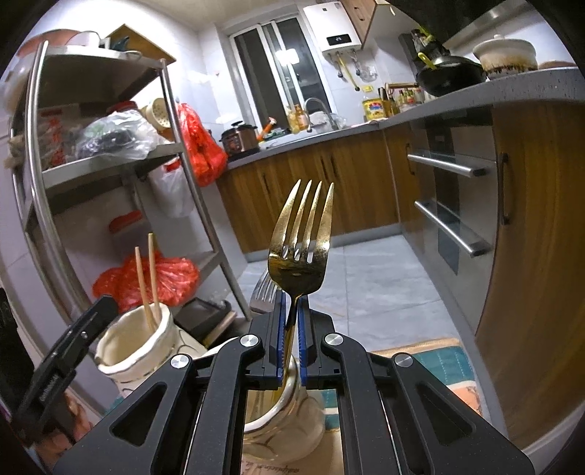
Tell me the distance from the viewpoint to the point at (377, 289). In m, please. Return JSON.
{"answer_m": 1.062}
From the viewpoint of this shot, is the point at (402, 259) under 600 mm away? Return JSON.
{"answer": false}
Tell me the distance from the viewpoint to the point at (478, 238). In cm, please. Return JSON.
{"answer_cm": 44.7}
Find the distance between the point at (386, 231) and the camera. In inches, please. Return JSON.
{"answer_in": 58.3}
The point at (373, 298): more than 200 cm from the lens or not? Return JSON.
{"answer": false}
